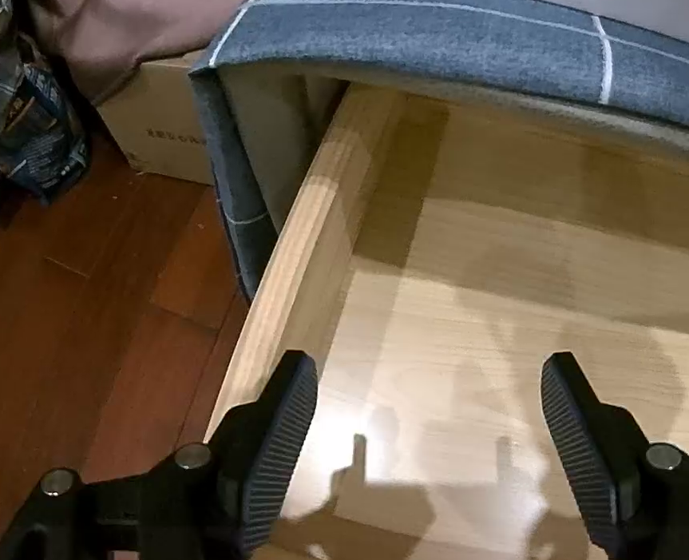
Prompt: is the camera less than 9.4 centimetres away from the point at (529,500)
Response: No

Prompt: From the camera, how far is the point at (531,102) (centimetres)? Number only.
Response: 12.9

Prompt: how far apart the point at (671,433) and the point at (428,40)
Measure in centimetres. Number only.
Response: 21.8

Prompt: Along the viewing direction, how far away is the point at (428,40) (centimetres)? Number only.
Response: 12.7

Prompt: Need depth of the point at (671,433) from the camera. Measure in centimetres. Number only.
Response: 20.1

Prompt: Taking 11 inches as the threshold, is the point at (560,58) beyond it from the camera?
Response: No

